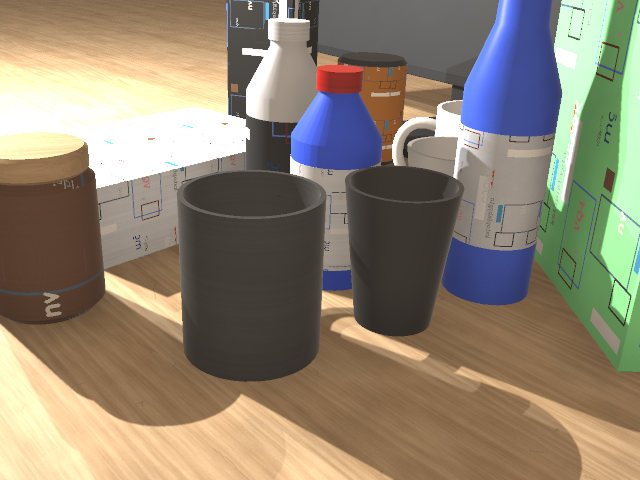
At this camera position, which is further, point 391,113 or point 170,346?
point 391,113

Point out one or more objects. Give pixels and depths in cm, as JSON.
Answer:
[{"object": "jar", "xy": [48, 229], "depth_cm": 39.3}, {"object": "mug", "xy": [251, 272], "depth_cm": 34.8}]

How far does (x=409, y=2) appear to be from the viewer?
843mm

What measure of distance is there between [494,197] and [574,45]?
0.126 meters

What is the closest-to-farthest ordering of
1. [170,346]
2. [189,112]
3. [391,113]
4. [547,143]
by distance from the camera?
[170,346], [547,143], [189,112], [391,113]

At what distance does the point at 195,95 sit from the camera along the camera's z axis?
105.4 centimetres

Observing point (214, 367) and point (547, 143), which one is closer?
point (214, 367)

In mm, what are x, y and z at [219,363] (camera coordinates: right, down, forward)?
(-54, 66, 371)

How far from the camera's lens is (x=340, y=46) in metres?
0.969

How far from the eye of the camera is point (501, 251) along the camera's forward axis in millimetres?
449

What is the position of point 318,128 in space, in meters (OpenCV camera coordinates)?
(-0.001, -0.070, 0.441)

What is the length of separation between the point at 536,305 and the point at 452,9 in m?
0.444

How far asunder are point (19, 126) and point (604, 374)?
0.725 metres

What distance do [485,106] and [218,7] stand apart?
222.1 centimetres

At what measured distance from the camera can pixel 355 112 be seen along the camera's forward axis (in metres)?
0.443

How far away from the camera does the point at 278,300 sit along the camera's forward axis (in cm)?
35.8

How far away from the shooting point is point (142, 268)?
1.626 ft

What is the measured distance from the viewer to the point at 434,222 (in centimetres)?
38.7
